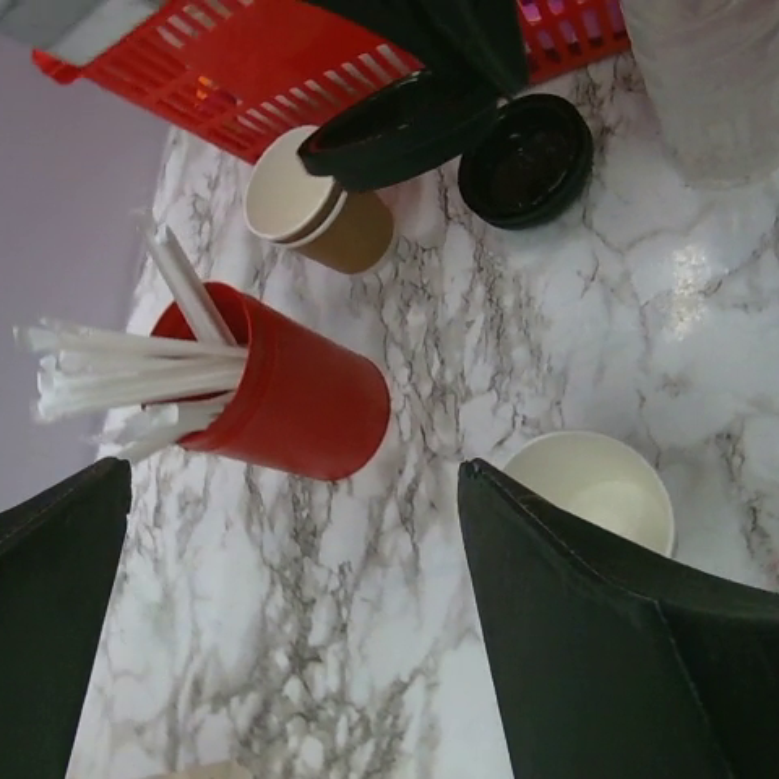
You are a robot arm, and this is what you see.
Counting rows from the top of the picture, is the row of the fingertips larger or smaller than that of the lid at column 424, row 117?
Larger.
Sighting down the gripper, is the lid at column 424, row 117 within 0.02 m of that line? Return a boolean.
False
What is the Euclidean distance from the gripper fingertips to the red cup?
0.265 m.
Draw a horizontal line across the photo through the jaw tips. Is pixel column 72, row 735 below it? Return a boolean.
True.
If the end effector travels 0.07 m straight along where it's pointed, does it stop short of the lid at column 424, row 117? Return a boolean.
True
